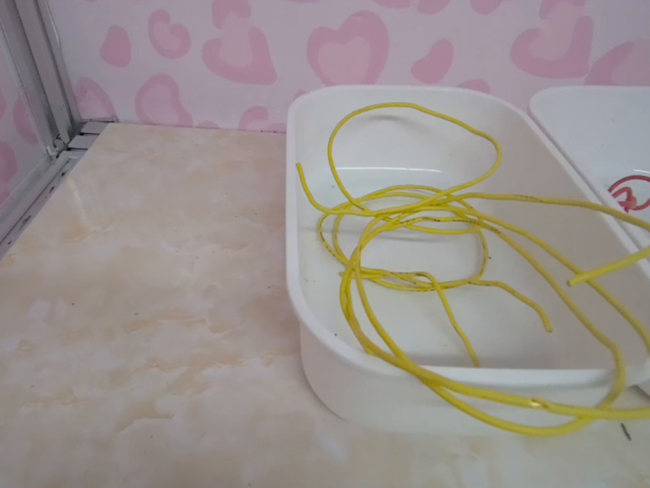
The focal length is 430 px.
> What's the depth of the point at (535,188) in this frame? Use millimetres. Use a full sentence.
The point at (535,188) is at a depth of 299 mm.
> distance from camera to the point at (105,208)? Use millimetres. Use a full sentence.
Along the camera's viewing axis, the point at (105,208) is 321 mm out.
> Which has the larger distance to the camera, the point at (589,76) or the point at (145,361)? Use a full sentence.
As for the point at (589,76) and the point at (145,361), the farther away is the point at (589,76).
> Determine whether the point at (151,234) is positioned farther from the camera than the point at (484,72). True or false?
False
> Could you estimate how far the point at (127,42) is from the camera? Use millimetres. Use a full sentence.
The estimated depth of the point at (127,42) from the camera is 418 mm.
